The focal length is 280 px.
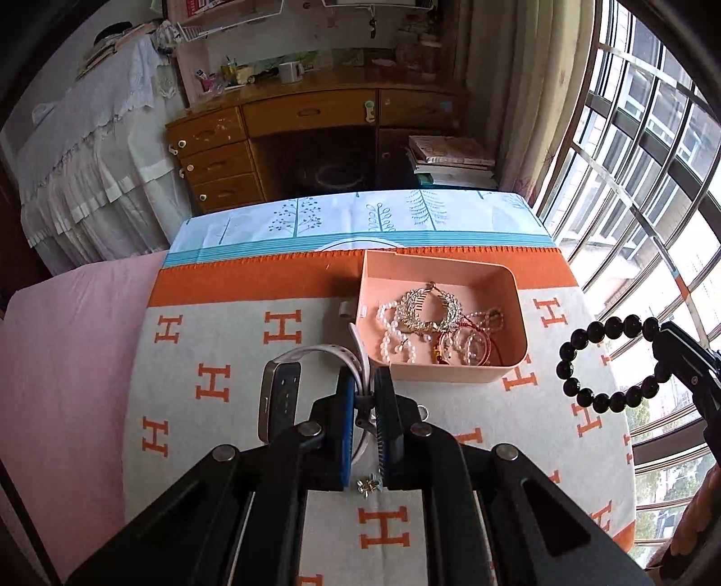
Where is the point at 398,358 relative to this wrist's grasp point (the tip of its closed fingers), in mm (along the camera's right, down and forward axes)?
(42, 19, 152)

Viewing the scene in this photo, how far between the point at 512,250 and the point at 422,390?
0.838 ft

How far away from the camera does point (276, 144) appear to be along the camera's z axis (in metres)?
1.065

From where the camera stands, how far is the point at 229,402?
0.265 m

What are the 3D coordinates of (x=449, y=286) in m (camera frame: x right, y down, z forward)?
(0.112, -0.024, 0.333)

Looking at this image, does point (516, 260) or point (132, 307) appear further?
point (132, 307)

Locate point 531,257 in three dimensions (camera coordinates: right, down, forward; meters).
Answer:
(0.262, -0.074, 0.358)

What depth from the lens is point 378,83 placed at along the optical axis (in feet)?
2.388

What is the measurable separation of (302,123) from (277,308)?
0.847m

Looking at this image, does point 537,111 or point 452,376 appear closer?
point 452,376

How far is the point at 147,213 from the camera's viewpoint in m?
0.947

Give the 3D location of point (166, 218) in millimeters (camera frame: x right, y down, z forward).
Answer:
(-878, -397, 999)

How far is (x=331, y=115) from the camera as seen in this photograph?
0.817 metres

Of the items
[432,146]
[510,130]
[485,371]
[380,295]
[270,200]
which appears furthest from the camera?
[270,200]

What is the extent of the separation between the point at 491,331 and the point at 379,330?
130mm

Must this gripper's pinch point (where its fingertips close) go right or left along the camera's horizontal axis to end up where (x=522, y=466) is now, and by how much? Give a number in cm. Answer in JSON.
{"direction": "right", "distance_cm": 4.5}

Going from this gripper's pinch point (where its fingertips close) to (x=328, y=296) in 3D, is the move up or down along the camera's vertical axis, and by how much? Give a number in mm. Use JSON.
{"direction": "up", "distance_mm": 46}

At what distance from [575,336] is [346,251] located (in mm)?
291

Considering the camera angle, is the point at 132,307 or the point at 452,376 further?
the point at 132,307

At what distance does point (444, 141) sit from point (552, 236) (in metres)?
0.503

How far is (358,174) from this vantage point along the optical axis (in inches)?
47.84

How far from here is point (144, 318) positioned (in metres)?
0.324

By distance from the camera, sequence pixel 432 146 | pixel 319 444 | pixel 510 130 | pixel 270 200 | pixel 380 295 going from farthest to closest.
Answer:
pixel 270 200 > pixel 432 146 > pixel 510 130 > pixel 380 295 > pixel 319 444

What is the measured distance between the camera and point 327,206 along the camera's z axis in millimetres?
430

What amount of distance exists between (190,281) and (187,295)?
0.024m

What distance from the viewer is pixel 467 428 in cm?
24.3

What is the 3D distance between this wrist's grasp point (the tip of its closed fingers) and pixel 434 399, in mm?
164
